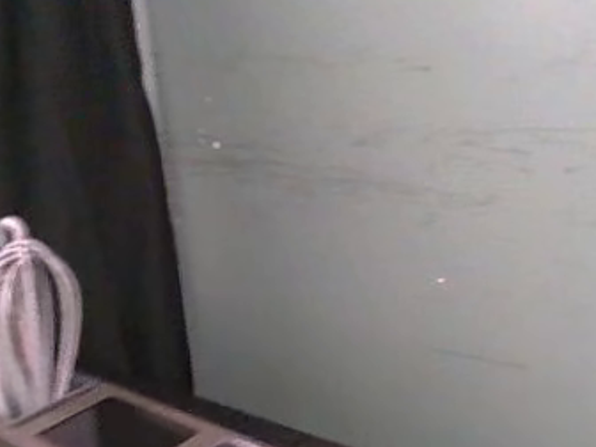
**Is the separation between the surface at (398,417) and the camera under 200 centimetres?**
yes

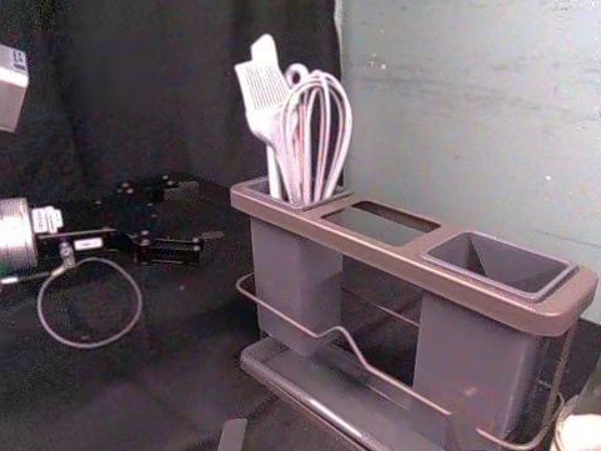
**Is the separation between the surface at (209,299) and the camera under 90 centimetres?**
yes

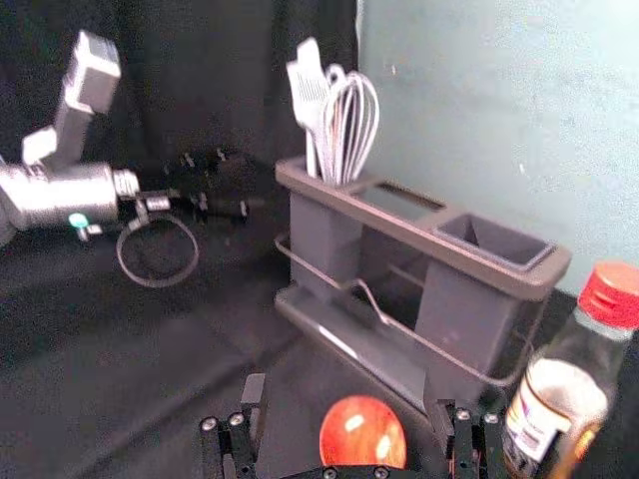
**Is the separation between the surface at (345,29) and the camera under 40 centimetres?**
no

